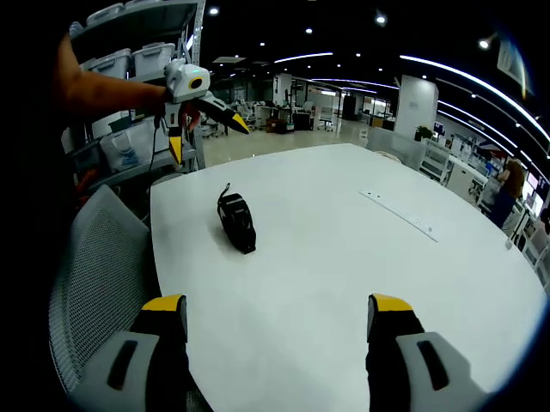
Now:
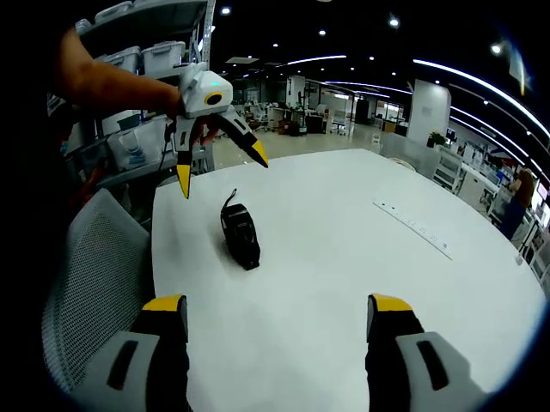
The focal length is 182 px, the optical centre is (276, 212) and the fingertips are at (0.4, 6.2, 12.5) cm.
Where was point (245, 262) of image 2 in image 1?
[242, 247]
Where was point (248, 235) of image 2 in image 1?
[245, 221]
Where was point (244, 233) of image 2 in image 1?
[242, 219]
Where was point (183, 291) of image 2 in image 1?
[183, 290]
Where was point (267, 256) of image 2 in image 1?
[262, 249]
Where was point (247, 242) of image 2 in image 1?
[245, 228]
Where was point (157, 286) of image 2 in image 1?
[160, 280]
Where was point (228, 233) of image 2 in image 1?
[225, 221]
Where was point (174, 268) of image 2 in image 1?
[175, 259]
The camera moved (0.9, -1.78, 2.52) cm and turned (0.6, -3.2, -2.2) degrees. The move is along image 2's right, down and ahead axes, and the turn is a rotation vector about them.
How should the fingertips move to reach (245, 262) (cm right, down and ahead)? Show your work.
In image 1: (242, 247)
Lens distortion: too large to triangulate
Estimated depth ≈ 29.0 cm
Right of the camera ≈ -5.3 cm
Down from the camera ≈ 8.3 cm
Offset = (right, down, depth) - fingertips = (-5.3, 8.3, 29.0) - (0.4, 6.2, 12.5) = (-5.7, 2.1, 16.5) cm
Between the fingers? no
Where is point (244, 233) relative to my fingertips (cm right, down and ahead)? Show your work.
In image 1: (242, 219)
Lens distortion: too large to triangulate
Estimated depth ≈ 27.8 cm
Right of the camera = (x - centre x) * depth / focal length = (244 - 276) * 27.8 / 182 = -4.9 cm
Down from the camera = (y - centre y) * depth / focal length = (233 - 212) * 27.8 / 182 = 3.2 cm
Offset = (right, down, depth) - fingertips = (-4.9, 3.2, 27.8) - (0.4, 6.2, 12.5) = (-5.3, -3.0, 15.3) cm
Between the fingers? no
